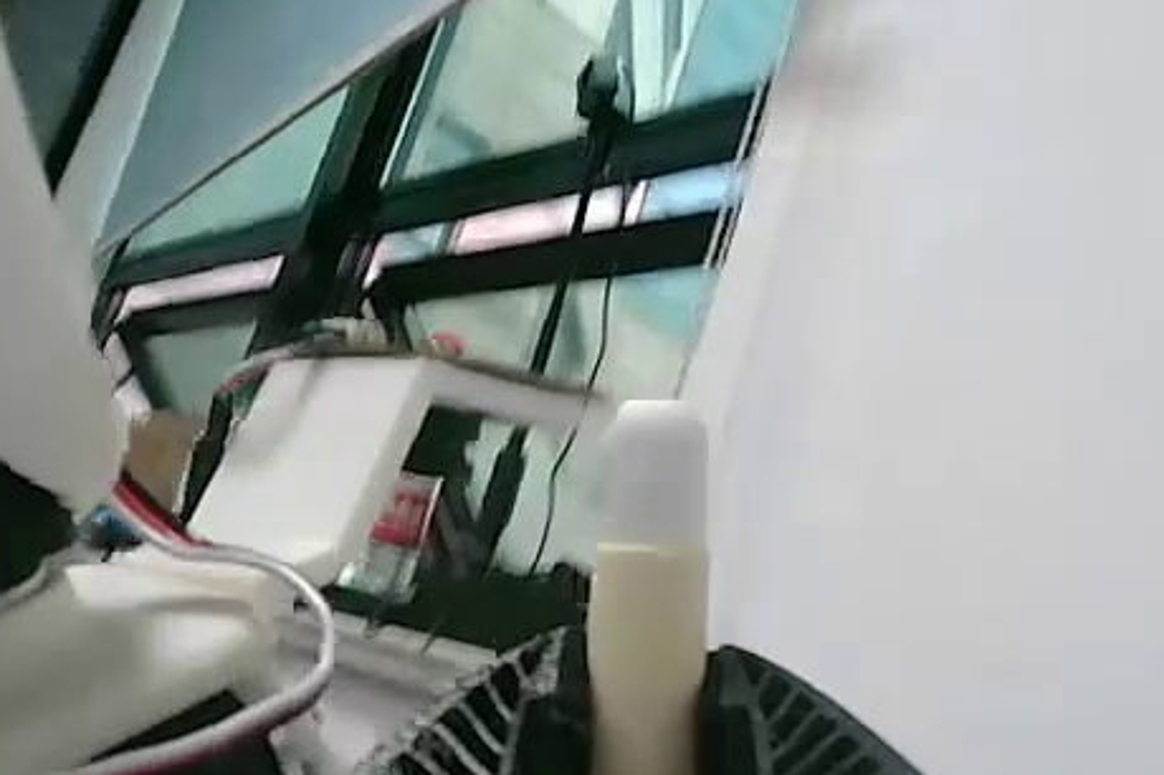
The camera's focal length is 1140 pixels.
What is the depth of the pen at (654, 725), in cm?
12.4
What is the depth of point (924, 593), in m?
0.59
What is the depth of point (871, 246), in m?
0.70
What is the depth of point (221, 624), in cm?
13.7
